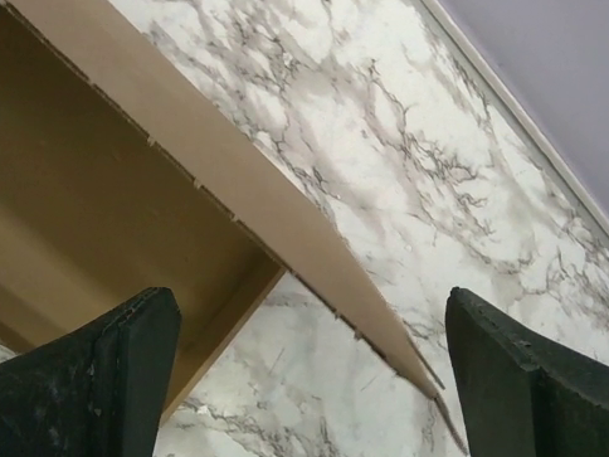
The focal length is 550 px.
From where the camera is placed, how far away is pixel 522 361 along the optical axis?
0.293 feet

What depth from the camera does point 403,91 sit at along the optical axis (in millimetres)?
497

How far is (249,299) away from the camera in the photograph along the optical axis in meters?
0.36

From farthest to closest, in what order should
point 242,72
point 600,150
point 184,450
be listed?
point 600,150 > point 242,72 > point 184,450

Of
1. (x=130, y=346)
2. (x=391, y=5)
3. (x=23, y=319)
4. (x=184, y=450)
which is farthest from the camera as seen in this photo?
(x=391, y=5)

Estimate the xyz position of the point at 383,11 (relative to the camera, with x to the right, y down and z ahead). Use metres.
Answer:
(0.073, -0.199, 0.499)

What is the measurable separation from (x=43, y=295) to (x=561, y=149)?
51.0 cm

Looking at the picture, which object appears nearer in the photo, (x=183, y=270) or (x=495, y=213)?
(x=183, y=270)

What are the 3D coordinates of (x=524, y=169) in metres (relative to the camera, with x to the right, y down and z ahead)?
(0.224, -0.060, 0.547)

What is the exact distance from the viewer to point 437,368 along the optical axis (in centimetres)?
47.5

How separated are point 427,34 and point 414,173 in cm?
13.9

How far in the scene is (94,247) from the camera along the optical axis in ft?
1.23

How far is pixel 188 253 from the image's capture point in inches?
15.73

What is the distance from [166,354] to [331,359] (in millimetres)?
308

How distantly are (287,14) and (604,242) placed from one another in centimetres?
41.5

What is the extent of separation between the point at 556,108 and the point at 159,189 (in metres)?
0.40

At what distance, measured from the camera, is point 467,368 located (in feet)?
0.41

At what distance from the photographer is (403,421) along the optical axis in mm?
455

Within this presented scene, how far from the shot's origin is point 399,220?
0.48 meters

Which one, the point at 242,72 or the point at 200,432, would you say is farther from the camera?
the point at 242,72

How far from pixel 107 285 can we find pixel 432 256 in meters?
0.27

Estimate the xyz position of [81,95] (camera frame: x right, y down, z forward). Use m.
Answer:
(-0.154, -0.092, 0.383)

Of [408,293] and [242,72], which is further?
[408,293]
